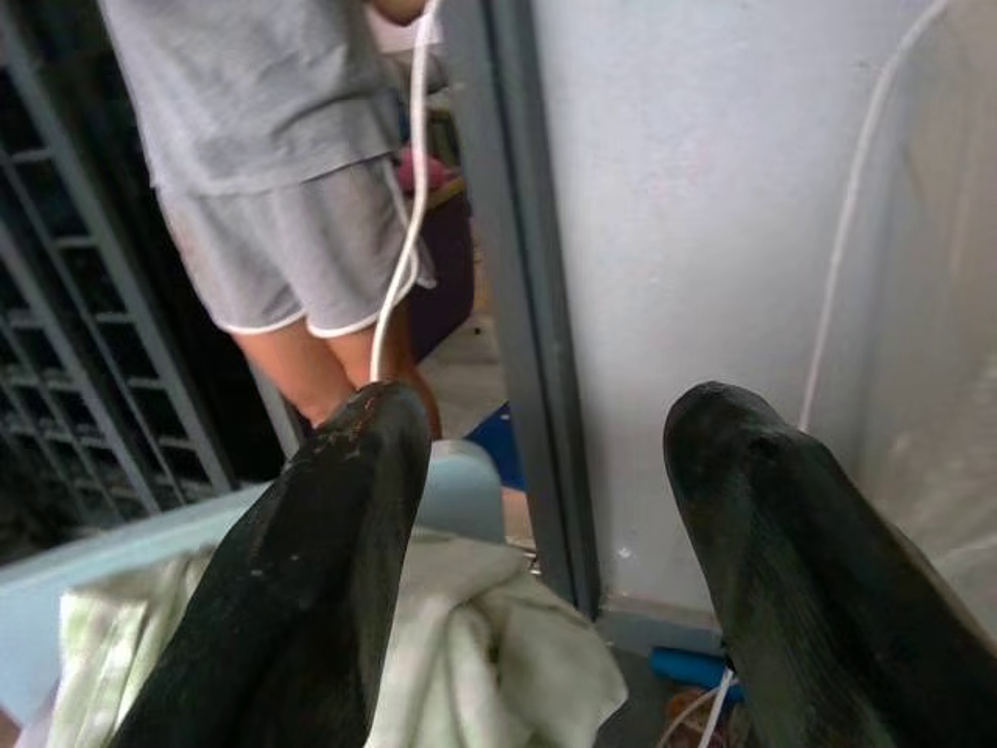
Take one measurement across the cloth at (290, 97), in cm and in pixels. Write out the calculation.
Real span ≈ 32.4 cm
Edges: (131, 97), (394, 97)
Span in pixels = 394 − 131 = 263 px
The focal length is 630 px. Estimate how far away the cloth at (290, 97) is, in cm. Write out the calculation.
Depth = focal length × real span / span in pixels = 630 × 32.4 / 263 = 77.6 cm
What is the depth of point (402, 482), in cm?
8.5
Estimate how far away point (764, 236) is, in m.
0.651
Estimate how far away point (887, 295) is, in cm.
62.1
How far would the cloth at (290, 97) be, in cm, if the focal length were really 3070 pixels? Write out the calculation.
Depth = focal length × real span / span in pixels = 3070 × 32.4 / 263 = 378.2 cm
